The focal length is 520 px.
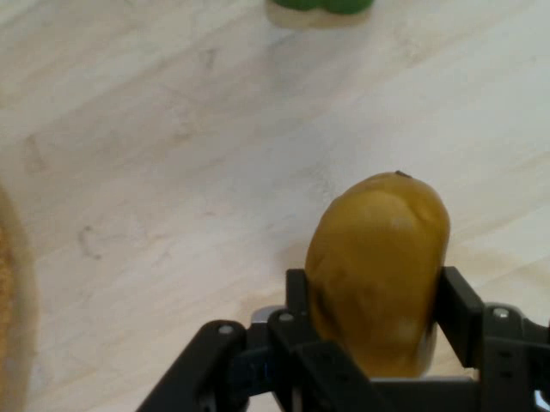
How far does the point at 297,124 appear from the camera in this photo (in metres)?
0.293

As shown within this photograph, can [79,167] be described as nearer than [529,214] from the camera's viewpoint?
No

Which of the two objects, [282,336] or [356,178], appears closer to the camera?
[282,336]

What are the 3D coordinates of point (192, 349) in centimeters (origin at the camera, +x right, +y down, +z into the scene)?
(-1.9, 3.4, 12.3)

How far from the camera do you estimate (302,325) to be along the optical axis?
0.429 feet

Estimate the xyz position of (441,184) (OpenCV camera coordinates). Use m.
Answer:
(0.088, -0.011, 0.278)

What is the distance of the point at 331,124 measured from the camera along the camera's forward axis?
28.9 centimetres

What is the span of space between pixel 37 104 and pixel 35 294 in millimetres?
118

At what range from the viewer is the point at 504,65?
0.272m

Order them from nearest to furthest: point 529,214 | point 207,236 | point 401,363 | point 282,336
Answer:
point 282,336 < point 401,363 < point 529,214 < point 207,236

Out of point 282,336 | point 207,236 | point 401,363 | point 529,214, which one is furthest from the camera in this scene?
point 207,236

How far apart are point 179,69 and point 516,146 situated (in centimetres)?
19.1

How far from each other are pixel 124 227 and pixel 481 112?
21.1 centimetres

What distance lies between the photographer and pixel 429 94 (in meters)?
0.279

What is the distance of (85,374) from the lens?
1.036ft

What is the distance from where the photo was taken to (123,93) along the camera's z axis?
314mm

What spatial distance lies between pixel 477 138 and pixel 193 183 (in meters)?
0.158

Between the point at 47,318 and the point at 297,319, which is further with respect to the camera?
the point at 47,318

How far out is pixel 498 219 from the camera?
272 mm

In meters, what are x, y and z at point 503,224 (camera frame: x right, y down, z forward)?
(0.118, 0.010, 0.272)

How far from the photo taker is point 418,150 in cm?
28.0

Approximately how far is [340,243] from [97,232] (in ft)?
0.646

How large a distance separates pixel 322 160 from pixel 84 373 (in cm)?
19.2
